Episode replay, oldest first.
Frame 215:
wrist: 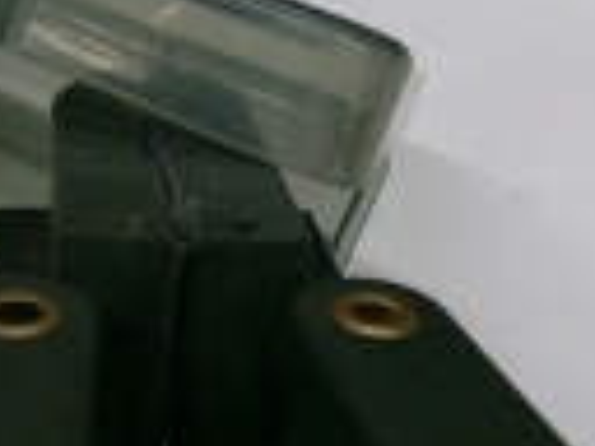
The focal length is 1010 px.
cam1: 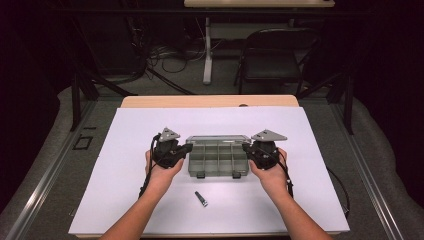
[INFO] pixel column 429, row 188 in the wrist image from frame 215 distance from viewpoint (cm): 25.1
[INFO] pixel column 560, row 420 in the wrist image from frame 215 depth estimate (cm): 22.6
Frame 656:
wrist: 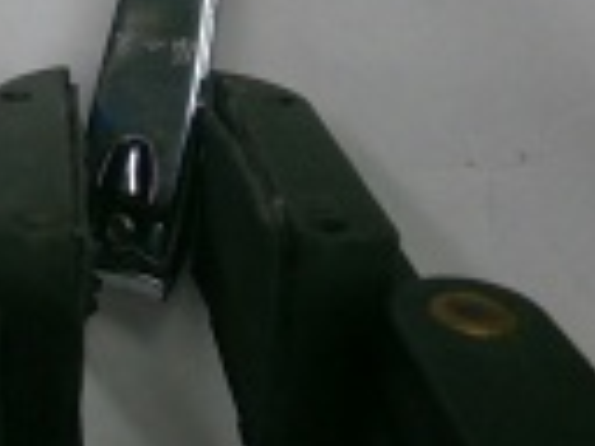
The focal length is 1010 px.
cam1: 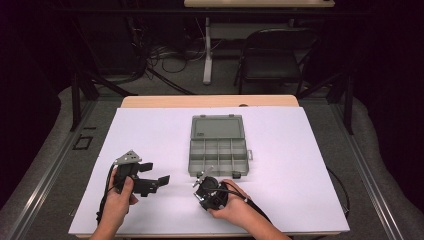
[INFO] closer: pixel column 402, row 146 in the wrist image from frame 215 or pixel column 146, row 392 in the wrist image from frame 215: pixel column 146, row 392 in the wrist image from frame 215
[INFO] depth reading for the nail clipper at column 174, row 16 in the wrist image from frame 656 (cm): 9.2
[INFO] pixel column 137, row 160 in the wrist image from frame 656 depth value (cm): 8.9
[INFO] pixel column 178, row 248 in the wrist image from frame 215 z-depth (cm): 7.3
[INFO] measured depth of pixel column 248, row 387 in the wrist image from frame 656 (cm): 8.0
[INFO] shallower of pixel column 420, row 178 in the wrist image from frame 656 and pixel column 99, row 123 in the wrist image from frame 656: pixel column 99, row 123 in the wrist image from frame 656
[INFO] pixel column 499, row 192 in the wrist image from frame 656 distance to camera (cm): 11.8
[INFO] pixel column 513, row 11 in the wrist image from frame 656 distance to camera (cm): 11.8
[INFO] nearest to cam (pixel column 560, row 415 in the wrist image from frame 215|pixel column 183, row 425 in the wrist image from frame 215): pixel column 183, row 425 in the wrist image from frame 215
